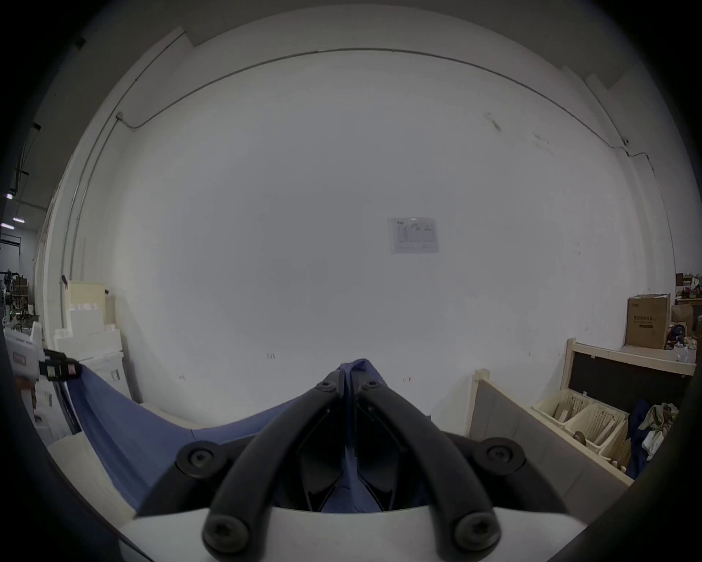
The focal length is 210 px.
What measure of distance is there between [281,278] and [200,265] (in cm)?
48.8

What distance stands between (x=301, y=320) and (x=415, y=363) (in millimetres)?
538

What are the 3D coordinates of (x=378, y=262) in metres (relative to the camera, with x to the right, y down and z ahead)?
(0.115, -0.083, 0.882)

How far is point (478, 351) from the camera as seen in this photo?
0.835 m

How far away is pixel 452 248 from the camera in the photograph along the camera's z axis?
0.875 meters

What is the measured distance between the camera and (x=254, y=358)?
86.7cm

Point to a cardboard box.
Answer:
(646, 320)

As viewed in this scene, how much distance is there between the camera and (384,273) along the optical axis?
878 millimetres

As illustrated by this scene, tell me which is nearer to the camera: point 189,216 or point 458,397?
point 458,397

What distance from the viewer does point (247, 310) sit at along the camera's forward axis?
2.899 feet

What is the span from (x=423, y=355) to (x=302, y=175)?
101.9 cm

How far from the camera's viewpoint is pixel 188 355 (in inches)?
34.54

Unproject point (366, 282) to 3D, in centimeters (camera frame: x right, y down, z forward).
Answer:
(6.6, 0.5, 87.8)

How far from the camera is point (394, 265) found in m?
0.879

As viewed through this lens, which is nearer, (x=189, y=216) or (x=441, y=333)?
(x=441, y=333)

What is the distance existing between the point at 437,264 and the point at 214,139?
60.95 inches

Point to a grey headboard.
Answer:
(531, 445)

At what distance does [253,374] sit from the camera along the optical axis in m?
0.861
